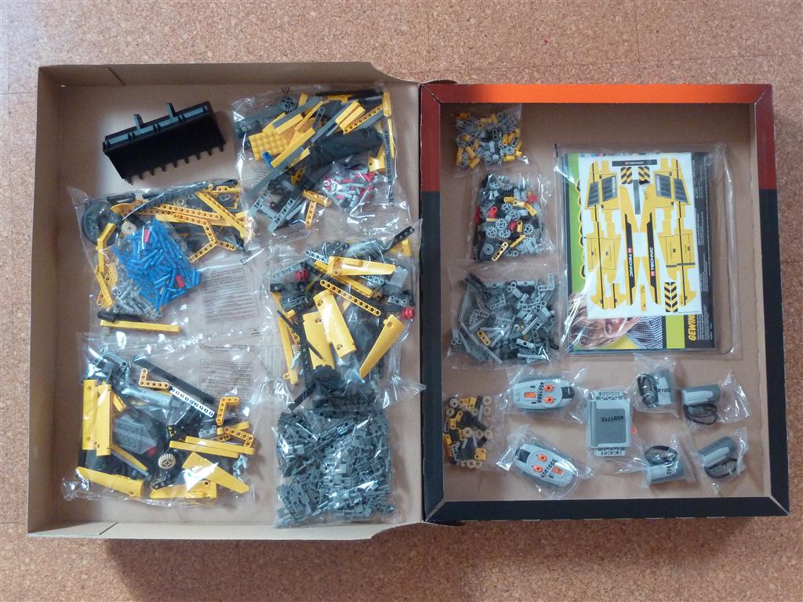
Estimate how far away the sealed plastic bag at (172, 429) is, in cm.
119.1
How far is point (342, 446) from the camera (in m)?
1.16
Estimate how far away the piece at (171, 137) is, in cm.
121.2
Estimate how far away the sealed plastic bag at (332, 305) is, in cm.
119.5
